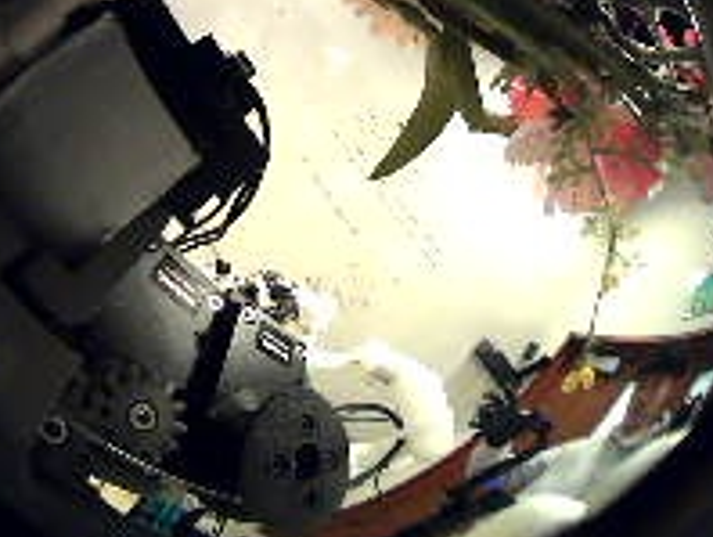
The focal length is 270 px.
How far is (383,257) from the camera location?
1.392m

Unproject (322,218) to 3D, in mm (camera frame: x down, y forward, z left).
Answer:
(-234, 1322, 161)

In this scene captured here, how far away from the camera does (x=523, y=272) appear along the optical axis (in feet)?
5.108

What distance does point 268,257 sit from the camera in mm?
1303

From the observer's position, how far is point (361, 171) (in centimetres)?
133.6

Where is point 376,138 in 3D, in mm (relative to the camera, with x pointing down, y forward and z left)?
(-650, 1331, -119)

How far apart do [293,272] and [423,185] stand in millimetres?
767

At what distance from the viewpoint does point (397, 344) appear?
4.778 ft

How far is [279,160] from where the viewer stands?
1.260 meters

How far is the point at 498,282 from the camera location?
152.6 centimetres

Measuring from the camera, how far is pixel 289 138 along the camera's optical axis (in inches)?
49.50

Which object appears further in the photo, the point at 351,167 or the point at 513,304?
the point at 513,304

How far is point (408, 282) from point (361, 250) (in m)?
0.281

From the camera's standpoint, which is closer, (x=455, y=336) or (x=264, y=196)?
(x=264, y=196)

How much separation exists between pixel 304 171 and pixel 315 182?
7.7cm

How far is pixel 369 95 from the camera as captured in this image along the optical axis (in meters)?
1.302

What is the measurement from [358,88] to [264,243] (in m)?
0.976

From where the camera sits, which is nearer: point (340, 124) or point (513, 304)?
point (340, 124)

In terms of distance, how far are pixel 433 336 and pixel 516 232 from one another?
70.9 centimetres

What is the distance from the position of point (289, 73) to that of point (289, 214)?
31.65 inches

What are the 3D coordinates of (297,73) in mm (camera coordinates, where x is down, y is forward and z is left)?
(-1043, 1221, 318)
